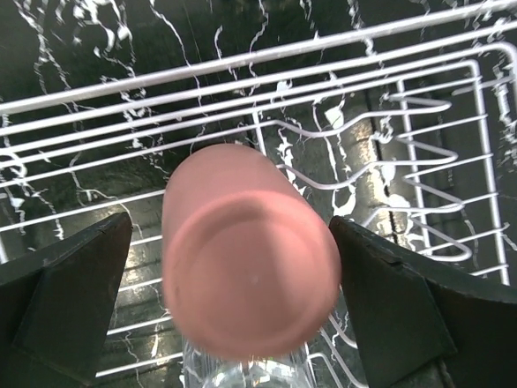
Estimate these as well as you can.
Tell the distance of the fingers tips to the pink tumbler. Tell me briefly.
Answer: approx 40 mm
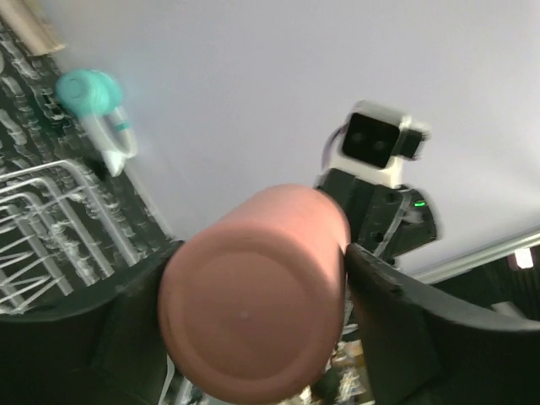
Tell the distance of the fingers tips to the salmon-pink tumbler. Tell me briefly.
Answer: approx 50 mm
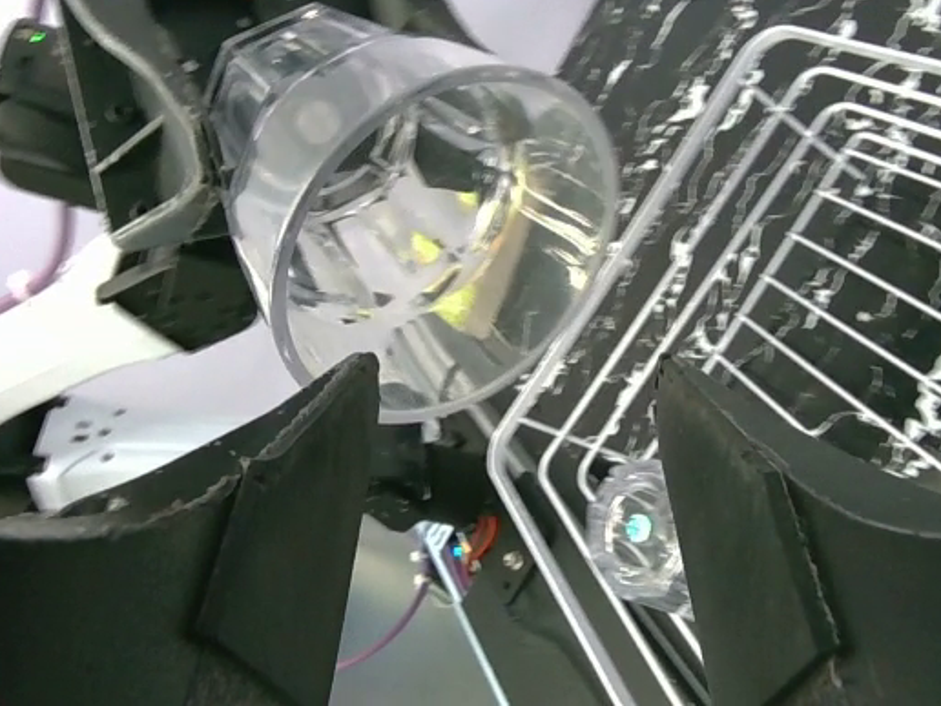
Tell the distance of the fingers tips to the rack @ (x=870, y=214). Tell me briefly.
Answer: approx 357 mm
